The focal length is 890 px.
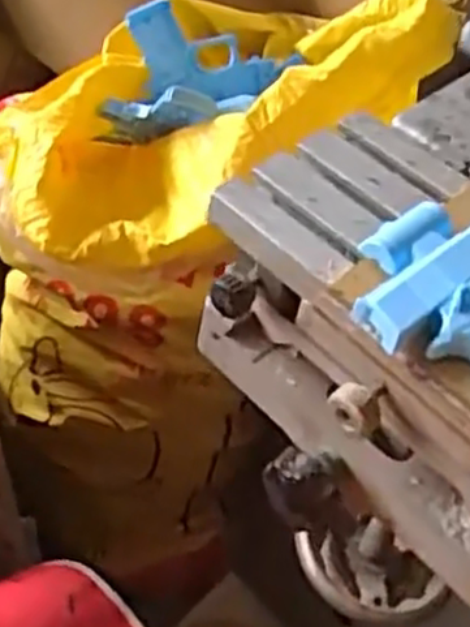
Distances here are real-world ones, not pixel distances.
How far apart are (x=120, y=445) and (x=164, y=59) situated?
1.338ft

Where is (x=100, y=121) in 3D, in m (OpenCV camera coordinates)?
(-0.117, -0.167, 0.761)

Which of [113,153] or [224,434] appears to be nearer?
[113,153]

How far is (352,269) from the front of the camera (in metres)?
0.406

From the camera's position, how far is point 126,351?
86.4cm

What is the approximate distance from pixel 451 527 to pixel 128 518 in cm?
67.1

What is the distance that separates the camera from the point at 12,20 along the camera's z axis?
1.236 m

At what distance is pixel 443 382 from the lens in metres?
0.369

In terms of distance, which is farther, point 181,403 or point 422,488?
point 181,403

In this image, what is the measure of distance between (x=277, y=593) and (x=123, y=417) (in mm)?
289

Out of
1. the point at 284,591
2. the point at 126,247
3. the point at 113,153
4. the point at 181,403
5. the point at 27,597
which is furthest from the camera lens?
the point at 284,591

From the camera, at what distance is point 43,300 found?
0.890 m

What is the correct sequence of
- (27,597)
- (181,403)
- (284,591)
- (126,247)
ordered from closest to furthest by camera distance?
(27,597), (126,247), (181,403), (284,591)

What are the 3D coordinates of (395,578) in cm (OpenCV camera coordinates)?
(11.3, 18.4, 68.2)

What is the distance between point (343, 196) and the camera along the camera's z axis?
45.7cm

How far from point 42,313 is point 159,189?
23.8 centimetres

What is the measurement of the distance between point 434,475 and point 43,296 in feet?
1.763

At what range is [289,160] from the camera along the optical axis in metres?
0.460

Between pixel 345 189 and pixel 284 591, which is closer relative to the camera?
pixel 345 189

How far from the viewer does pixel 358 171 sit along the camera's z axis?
1.539 feet

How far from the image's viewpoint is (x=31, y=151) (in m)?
0.683

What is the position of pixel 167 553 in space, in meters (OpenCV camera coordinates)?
(-0.081, 0.274, 1.102)

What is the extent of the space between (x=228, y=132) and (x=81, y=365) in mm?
336
